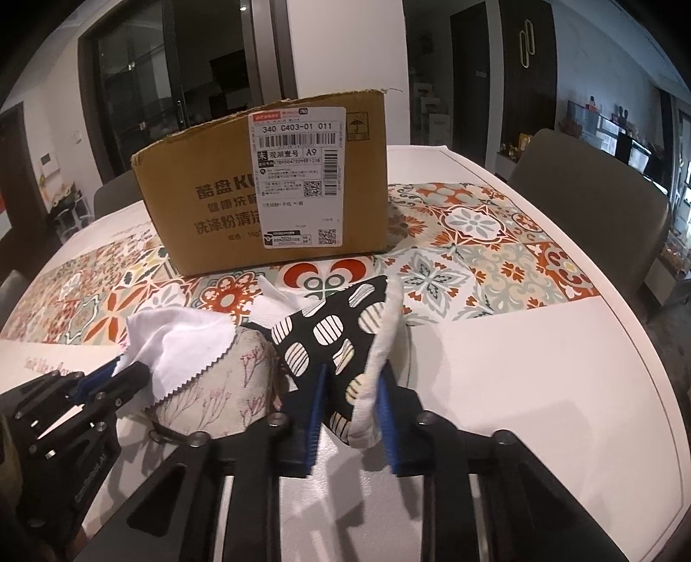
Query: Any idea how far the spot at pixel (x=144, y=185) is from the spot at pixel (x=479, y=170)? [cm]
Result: about 54.0 centimeters
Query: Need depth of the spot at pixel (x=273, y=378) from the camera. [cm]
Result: about 14.0 centimeters
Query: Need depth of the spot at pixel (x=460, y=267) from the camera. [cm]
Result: about 23.5 centimeters
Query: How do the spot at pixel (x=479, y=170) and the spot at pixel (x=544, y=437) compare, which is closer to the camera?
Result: the spot at pixel (x=544, y=437)
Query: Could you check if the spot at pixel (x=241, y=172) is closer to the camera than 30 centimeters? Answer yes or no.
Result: yes
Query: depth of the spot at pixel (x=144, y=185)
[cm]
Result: about 17.6 centimeters
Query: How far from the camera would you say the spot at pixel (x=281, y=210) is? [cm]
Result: about 21.5 centimeters
